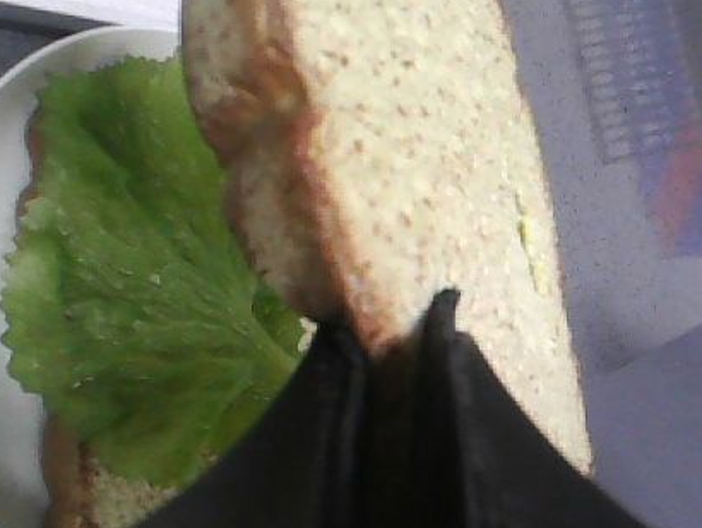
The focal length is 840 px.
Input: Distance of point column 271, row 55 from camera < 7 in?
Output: yes
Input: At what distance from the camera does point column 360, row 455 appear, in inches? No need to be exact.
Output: It's roughly 4 in from the lens.
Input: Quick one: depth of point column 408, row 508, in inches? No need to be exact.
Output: 4 in or so.
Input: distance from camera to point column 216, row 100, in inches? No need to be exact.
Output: It's 4 in away.
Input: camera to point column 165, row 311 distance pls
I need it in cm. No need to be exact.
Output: Somewhere near 23 cm.
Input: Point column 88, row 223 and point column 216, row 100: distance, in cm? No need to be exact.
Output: About 12 cm apart.
